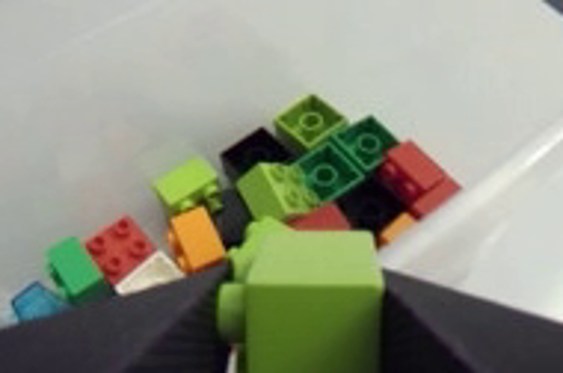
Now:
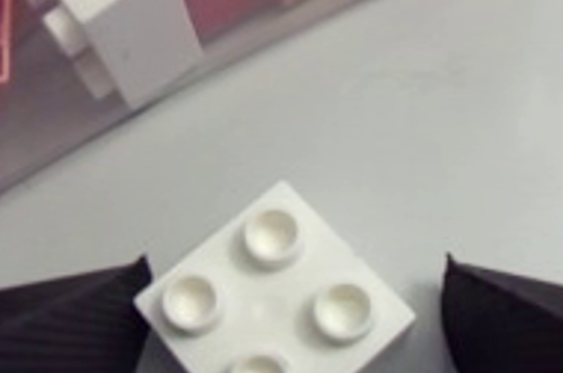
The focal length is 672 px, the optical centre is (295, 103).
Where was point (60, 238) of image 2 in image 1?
out of view
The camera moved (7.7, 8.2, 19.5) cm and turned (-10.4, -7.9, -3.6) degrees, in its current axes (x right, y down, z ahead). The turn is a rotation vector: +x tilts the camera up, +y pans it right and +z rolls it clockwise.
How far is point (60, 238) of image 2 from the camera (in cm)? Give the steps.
Match in image 1: out of view, so can't triangulate
Depth by eye ~ 12.6 cm
